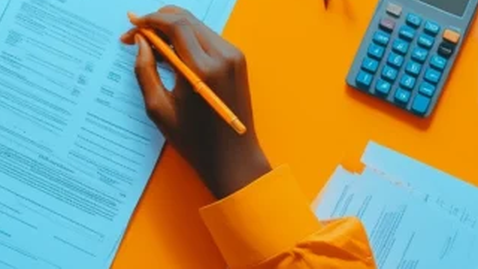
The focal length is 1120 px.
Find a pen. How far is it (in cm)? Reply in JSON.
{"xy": [191, 78], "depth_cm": 98.3}
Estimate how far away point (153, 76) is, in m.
1.014
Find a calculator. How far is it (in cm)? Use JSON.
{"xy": [417, 29], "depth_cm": 104.1}
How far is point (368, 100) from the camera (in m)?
1.055
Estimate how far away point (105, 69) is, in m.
1.044
